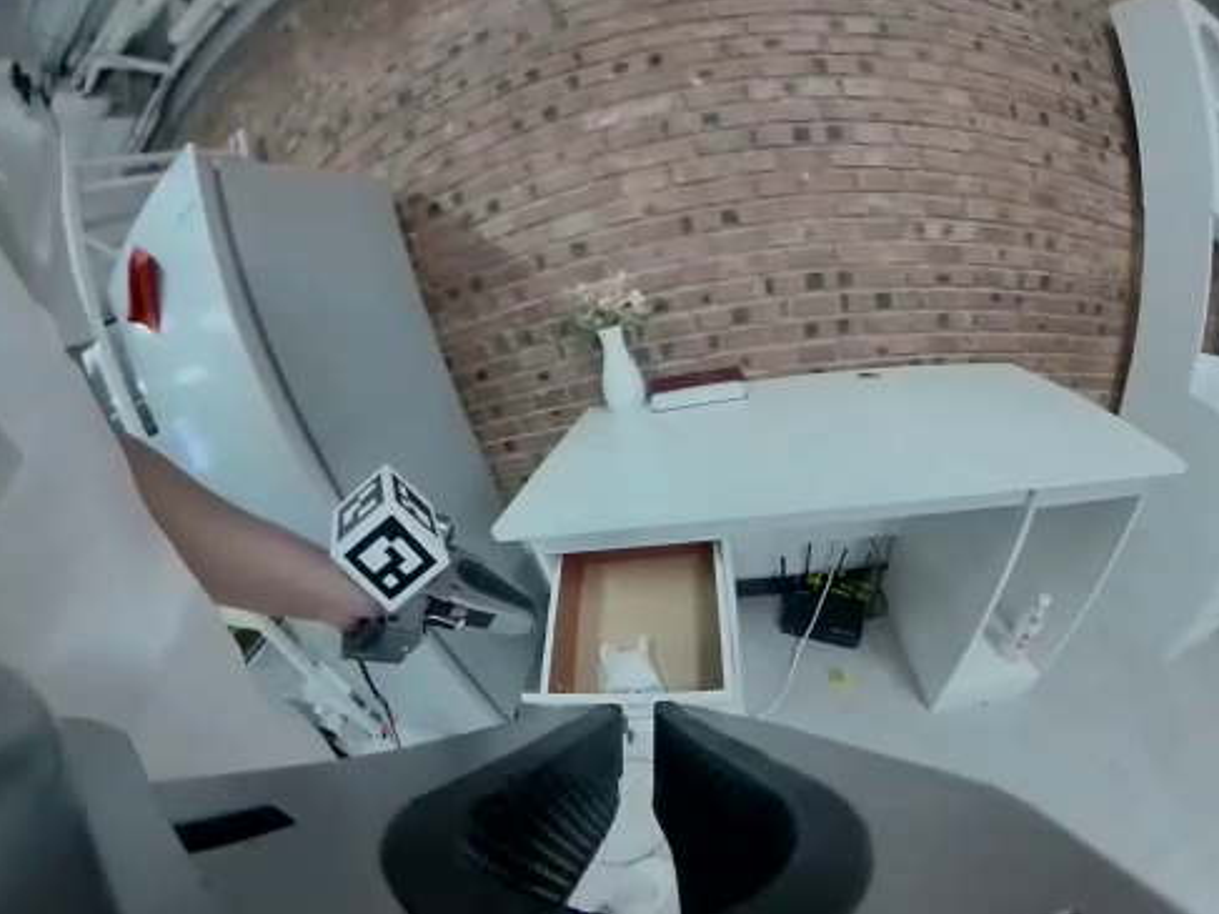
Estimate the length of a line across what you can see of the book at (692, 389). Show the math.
True size ≈ 23.5 cm
Opposite edges: (648, 396), (745, 381)
Size in pixels = √((745 − 648)² + (396 − 381)²) = 98 px
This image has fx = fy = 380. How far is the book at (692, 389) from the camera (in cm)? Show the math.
Distance from the camera = focal length × true size ÷ size in pixels = 380 × 23.5 ÷ 98 = 91.1 cm
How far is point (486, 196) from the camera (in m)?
0.811
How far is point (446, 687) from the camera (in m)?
0.950
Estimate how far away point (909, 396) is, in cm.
71.4
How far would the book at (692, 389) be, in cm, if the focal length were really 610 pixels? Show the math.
Distance from the camera = focal length × true size ÷ size in pixels = 610 × 23.5 ÷ 98 = 146.3 cm
